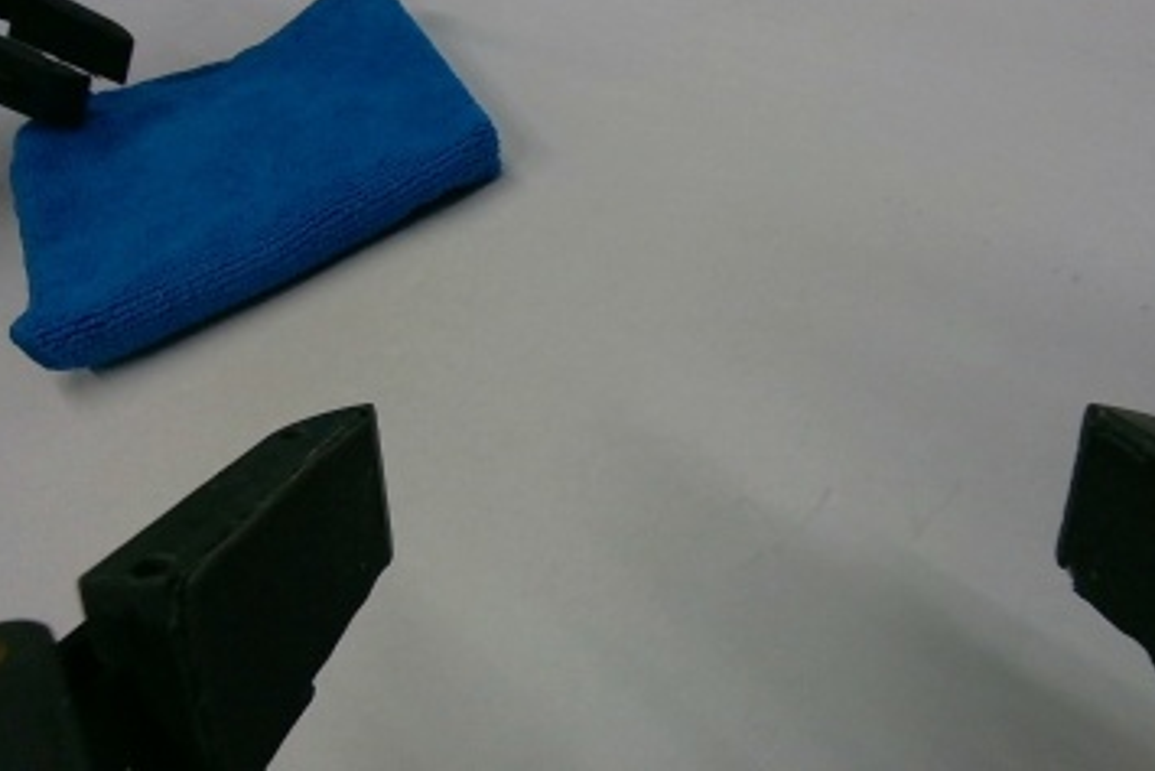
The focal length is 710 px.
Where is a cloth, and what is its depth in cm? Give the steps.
Pixel: (245, 170)
Edges: (28, 262), (454, 74)
Size in pixels = sqrt((454 - 28)^2 + (262 - 74)^2) = 466 px
Real size ≈ 15.2 cm
Distance = focal length * real size / size in pixels = 710 * 15.2 / 466 = 23.2 cm
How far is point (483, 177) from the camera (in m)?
0.232
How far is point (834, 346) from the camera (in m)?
0.165
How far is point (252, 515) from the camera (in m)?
0.067
